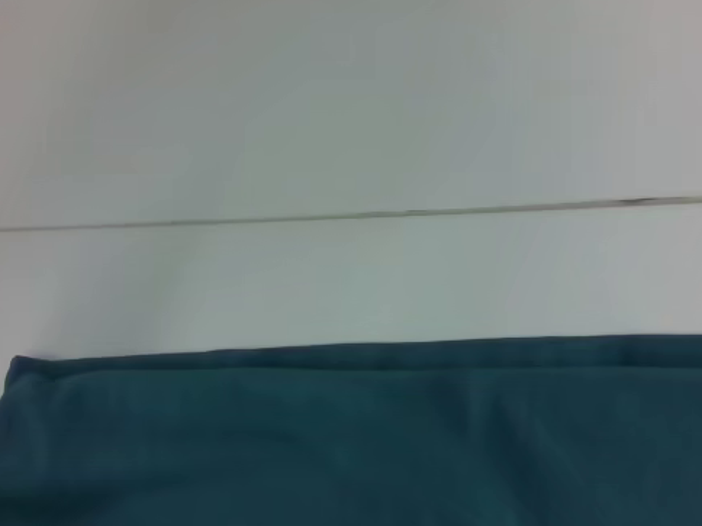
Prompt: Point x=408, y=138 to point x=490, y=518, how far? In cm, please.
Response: I'd say 22.2 cm.

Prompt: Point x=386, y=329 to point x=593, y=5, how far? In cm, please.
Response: I'd say 20.4 cm.

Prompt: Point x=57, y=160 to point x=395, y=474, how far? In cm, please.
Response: I'd say 43.1 cm.

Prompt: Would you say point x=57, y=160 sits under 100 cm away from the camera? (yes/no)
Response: Yes.

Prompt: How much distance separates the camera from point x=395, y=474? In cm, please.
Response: I'd estimate 38.0 cm.

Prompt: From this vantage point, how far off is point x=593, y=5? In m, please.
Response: Looks like 0.471 m.

